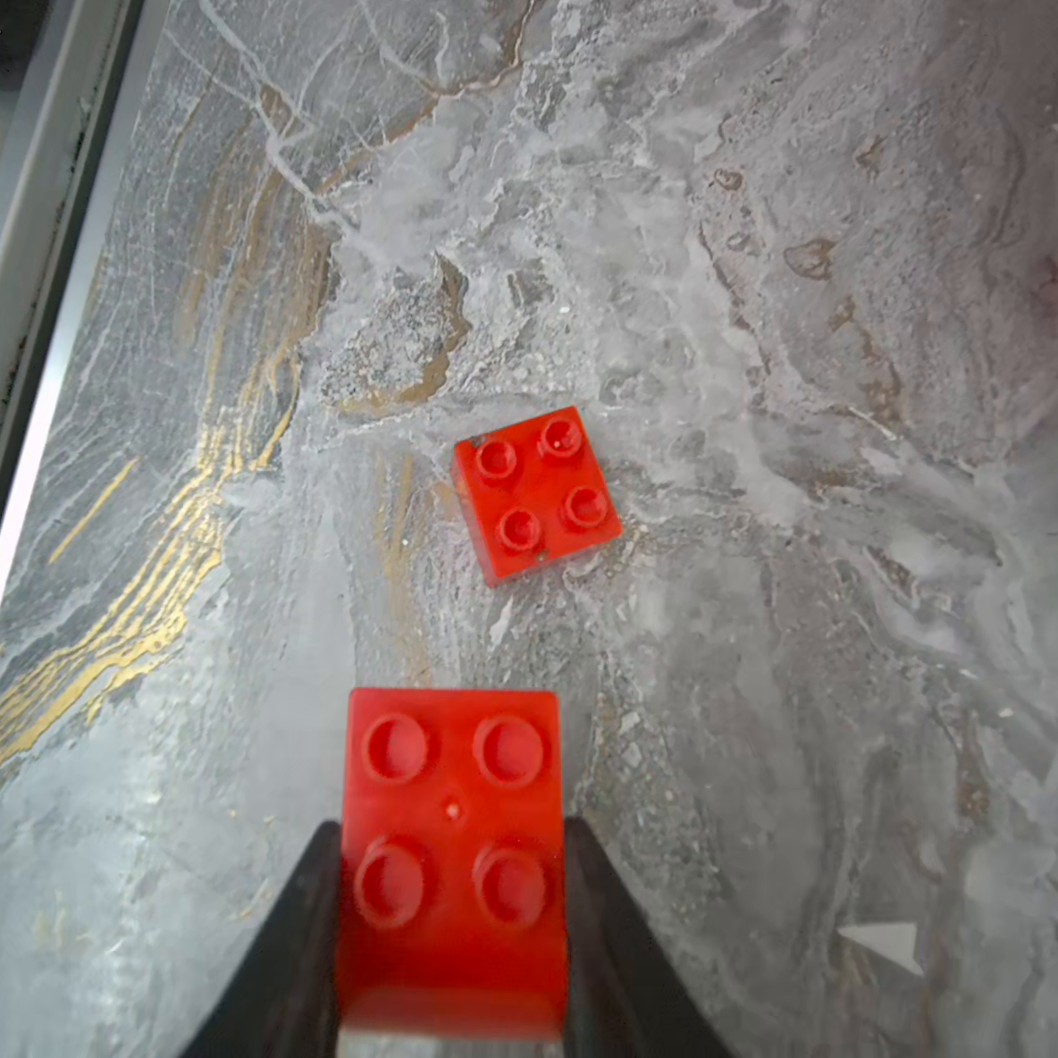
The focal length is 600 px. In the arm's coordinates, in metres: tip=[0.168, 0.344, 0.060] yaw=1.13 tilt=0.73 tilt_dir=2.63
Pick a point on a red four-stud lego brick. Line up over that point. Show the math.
Red four-stud lego brick: pixel (450, 822)
Where the gripper would land: (461, 856)
Gap right in the picture ≈ -0.003 m
Gap up in the picture ≈ 0.006 m
Picture right, in the arm's axes = (cos(yaw), sin(yaw)) = (cos(1.13), sin(1.13)) = (0.427, 0.904)
Picture up, in the arm's axes = (-sin(yaw), cos(yaw)) = (-0.904, 0.427)
Move = gap right · picture right + gap up · picture up = -0.003 · (0.427, 0.904) + 0.006 · (-0.904, 0.427) = (-0.007, 0.000) m
New position = tip + move = (0.168, 0.344) + (-0.007, 0.000) = (0.161, 0.344) m
Length of the move = √((-0.007)² + 0.000²) = 0.007 m
Lined up already (within 0.02 m)? 0.007 < 0.02, so yes
